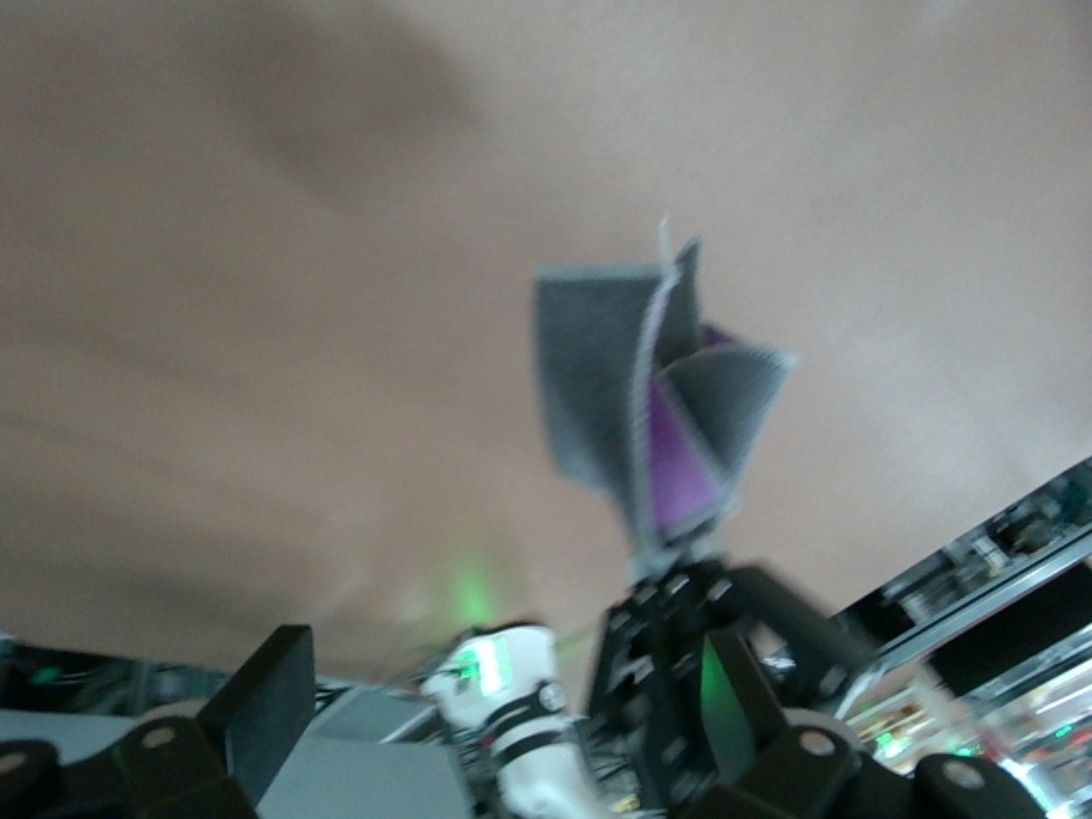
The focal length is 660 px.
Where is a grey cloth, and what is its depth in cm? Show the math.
Position in the image: (657, 401)
Edges: (548, 432), (781, 388)
Span in the image = sqrt((781 - 548)^2 + (432 - 388)^2) = 237 px
Physical span: about 9.9 cm
Distance from the camera = focal length * physical span / span in the image = 660 * 9.9 / 237 = 27.6 cm
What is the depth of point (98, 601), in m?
0.716
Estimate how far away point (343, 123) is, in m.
0.463
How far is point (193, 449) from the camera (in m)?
0.614
